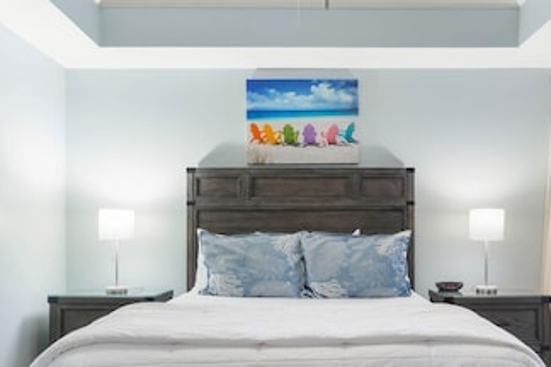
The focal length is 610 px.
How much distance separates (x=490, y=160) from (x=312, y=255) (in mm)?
1644

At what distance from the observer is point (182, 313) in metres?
2.51

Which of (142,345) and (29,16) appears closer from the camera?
(142,345)

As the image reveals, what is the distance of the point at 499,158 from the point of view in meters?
4.32

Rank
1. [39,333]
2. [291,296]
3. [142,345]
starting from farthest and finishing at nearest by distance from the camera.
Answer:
1. [39,333]
2. [291,296]
3. [142,345]

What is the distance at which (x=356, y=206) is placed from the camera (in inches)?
162

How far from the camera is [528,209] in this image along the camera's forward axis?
4.28 m

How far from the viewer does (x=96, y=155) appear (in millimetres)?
4437

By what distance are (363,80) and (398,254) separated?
1455mm

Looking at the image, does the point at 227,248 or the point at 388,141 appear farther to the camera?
the point at 388,141

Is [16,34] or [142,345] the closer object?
[142,345]

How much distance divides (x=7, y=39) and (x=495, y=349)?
125 inches

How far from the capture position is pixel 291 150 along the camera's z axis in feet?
14.2

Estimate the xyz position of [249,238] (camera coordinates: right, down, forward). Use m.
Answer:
(-0.15, 0.33, 3.60)

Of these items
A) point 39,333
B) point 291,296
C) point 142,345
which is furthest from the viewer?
point 39,333

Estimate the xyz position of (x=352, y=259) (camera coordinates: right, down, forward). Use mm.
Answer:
(439, 431, 3430)

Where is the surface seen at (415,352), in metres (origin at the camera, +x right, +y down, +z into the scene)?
(0.42, 0.51, 1.78)

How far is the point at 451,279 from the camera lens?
4243 mm

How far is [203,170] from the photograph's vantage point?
4226 millimetres

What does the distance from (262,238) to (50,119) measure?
173 cm

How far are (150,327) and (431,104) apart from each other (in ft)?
9.75

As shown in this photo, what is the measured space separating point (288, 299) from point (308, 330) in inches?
46.3

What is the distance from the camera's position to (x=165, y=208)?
14.3 feet
